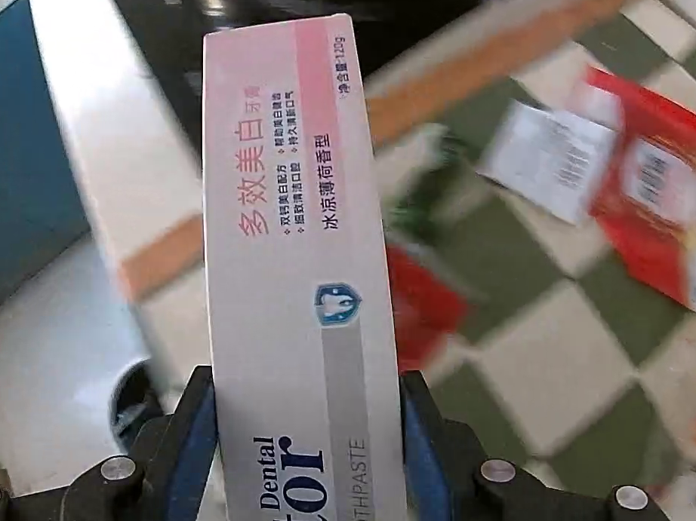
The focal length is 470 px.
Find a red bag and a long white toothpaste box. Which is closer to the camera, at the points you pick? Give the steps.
Red bag: pixel (651, 194), depth ≈ 24.3 cm
Long white toothpaste box: pixel (303, 353), depth ≈ 10.3 cm
Compare the depths: 10.3 < 24.3
Closer to the camera: long white toothpaste box
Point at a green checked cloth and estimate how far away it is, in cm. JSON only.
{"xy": [575, 353], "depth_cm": 22.6}
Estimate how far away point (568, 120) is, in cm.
27.3
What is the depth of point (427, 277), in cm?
25.7
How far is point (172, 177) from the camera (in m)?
0.332
